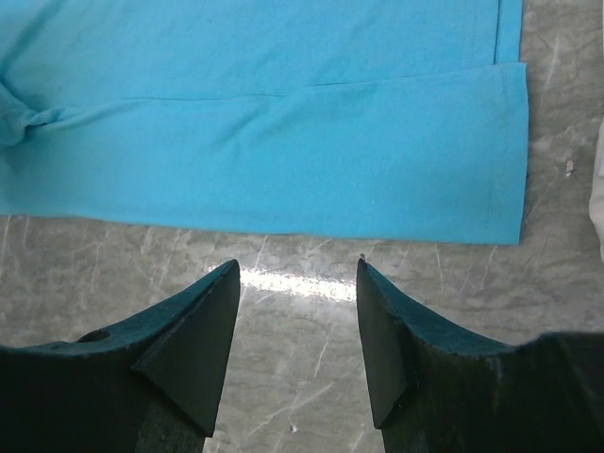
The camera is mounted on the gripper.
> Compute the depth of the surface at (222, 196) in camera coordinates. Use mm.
About 292 mm
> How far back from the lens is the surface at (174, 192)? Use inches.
About 12.1 in
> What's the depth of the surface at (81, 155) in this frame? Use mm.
About 341 mm
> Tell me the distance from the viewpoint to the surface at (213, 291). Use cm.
About 11.2 cm
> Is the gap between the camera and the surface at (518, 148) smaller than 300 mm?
Yes
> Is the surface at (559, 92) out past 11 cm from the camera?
Yes
